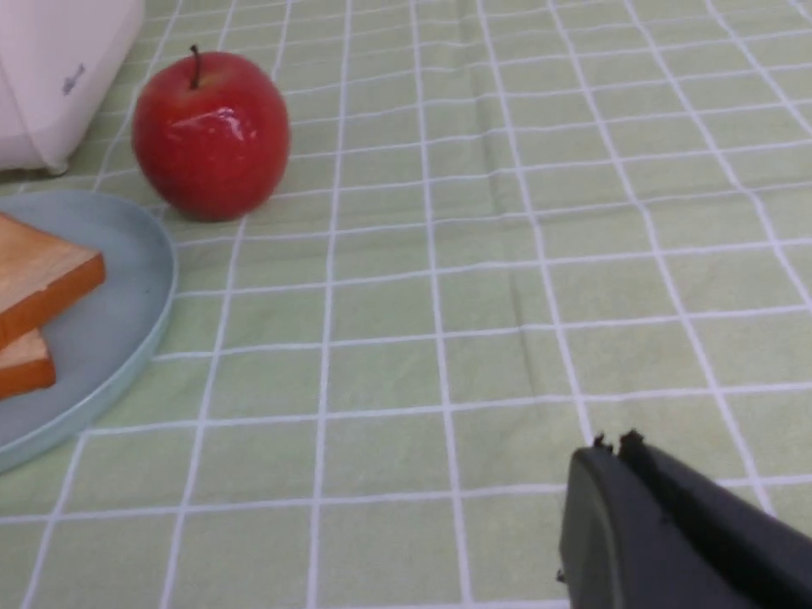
Q1. Does the right side of the frame lie nearer to the red apple than the left side does? Answer in JSON.
A1. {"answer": "no"}

Q2. Which half of the photo would a careless crop have to discard to lose the red apple, right or left? Answer in JSON.
A2. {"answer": "left"}

